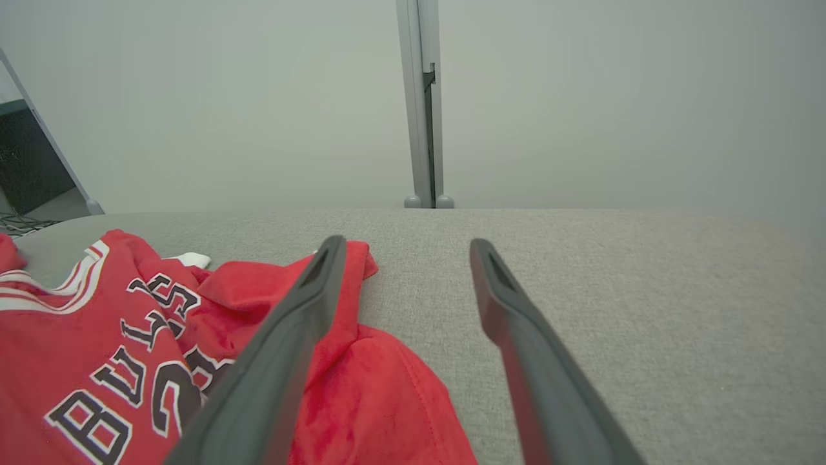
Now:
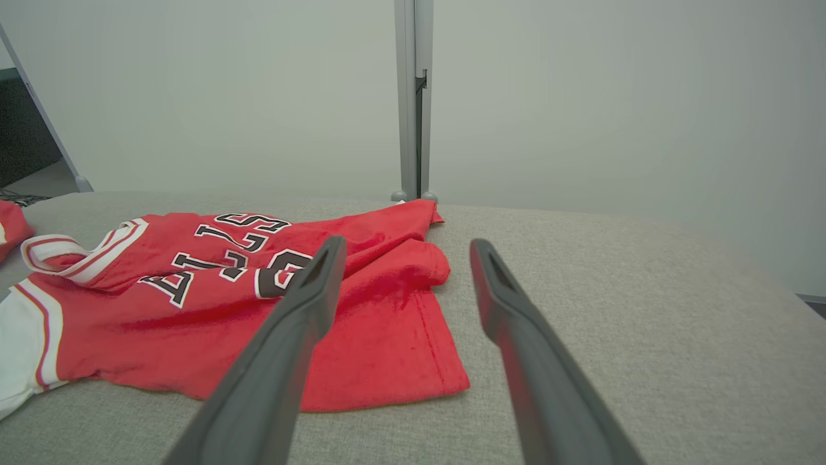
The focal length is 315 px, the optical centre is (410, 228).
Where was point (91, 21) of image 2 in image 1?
[89, 41]
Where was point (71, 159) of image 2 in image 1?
[80, 183]
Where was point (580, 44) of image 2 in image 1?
[603, 22]
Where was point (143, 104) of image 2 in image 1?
[145, 123]
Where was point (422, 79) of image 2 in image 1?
[430, 73]
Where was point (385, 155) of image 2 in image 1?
[395, 159]
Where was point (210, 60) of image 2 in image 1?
[208, 72]
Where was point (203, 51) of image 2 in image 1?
[201, 63]
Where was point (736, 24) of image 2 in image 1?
out of view
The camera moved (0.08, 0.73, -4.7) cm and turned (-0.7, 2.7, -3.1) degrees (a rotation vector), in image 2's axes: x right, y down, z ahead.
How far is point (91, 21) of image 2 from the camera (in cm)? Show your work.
Same point in image 1: (89, 41)
Lens distortion: too large to triangulate
Depth by eye ~ 63.2 cm
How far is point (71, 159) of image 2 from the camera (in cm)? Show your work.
Same point in image 1: (80, 183)
Lens distortion: too large to triangulate
Depth by eye ~ 85.0 cm
